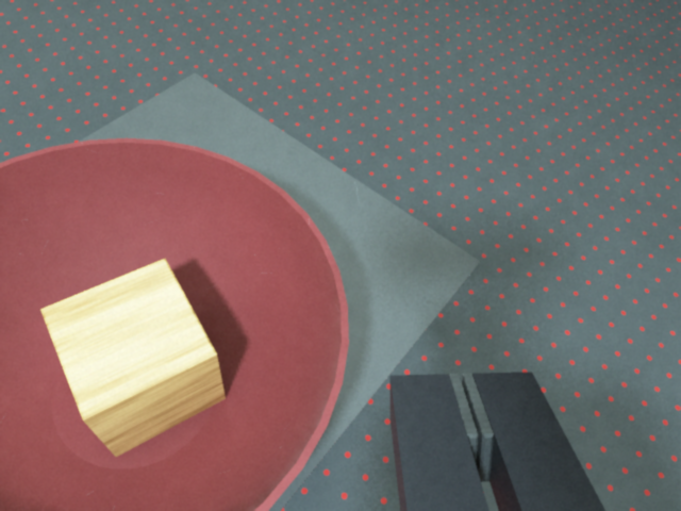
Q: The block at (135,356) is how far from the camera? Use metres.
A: 0.228
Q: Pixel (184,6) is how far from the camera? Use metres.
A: 0.474
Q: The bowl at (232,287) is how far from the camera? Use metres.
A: 0.300
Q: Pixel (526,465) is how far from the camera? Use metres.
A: 0.088
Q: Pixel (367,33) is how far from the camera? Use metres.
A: 0.480
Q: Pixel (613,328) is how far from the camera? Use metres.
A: 0.334
